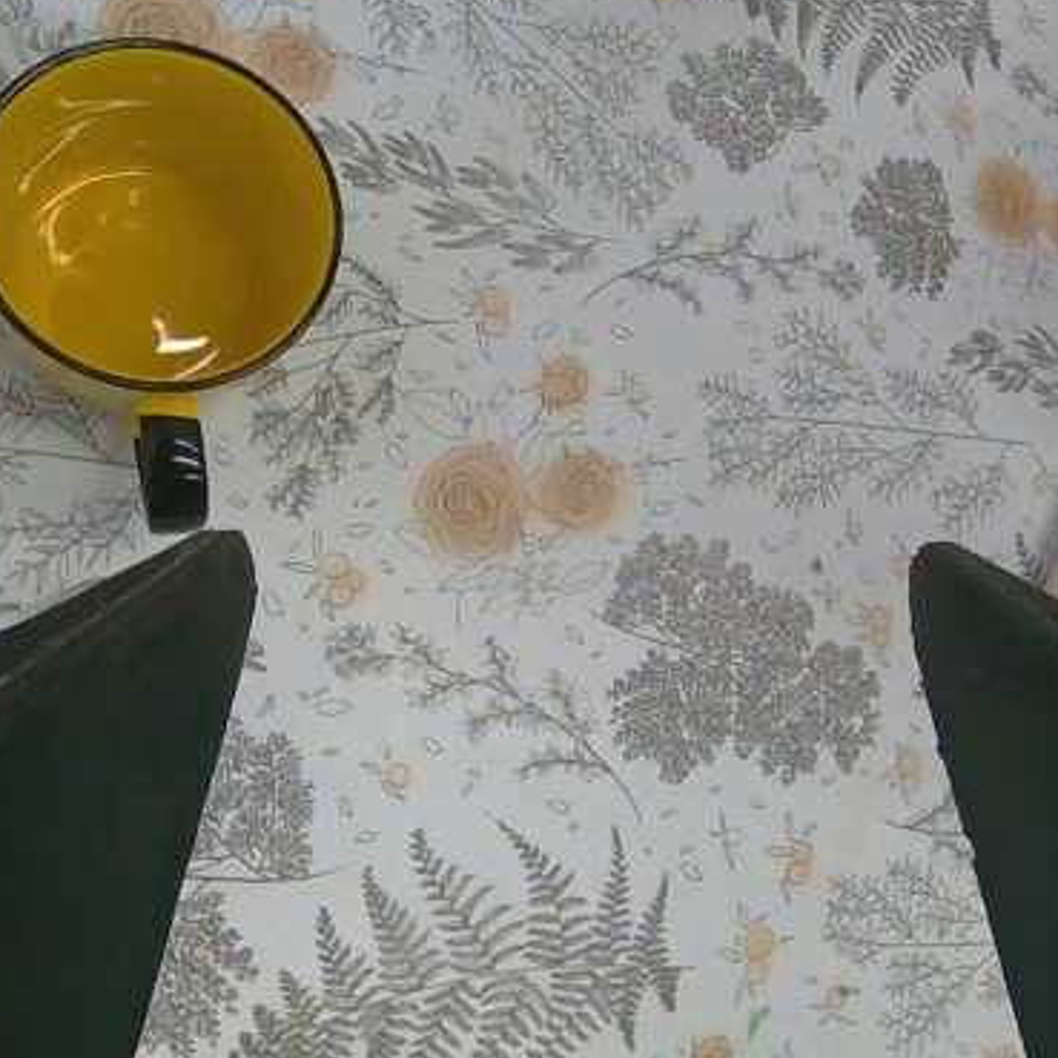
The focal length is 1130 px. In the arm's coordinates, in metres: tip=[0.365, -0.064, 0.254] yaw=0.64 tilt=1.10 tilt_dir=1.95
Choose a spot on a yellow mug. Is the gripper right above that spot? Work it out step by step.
Yellow mug: pixel (147, 193)
Going straight down, the gripper lands at: (258, 589)
Offset right in the picture ≈ -0.042 m
Offset up in the picture ≈ 0.119 m
Picture right, in the arm's axes = (cos(yaw), sin(yaw)) = (cos(0.64), sin(0.64)) = (0.802, 0.597)
Picture up, in the arm's axes = (-sin(yaw), cos(yaw)) = (-0.597, 0.802)
Move = offset right × picture right + offset up × picture up = -0.042 × (0.802, 0.597) + 0.119 × (-0.597, 0.802) = (-0.105, 0.070) m
Target = tip + move = (0.365, -0.064) + (-0.105, 0.070) = (0.260, 0.006) m
Length of the move = √((-0.105)² + 0.070²) = 0.126 m
Lined up (within 0.02 m)? 0.126 ≥ 0.02, so no
